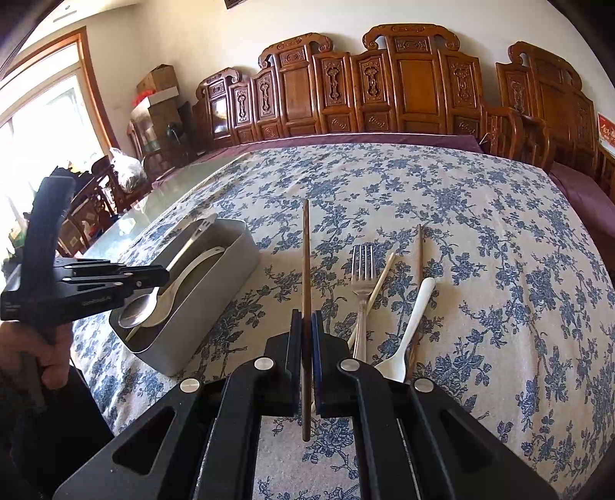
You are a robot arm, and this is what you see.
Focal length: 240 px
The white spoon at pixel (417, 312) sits 20 cm from the camera.
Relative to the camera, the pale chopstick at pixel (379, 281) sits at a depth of 24 cm.
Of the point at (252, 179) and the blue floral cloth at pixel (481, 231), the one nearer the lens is the blue floral cloth at pixel (481, 231).
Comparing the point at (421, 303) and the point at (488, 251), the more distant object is the point at (488, 251).
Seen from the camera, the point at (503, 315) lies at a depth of 17 cm.
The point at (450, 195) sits 33 cm from the camera.
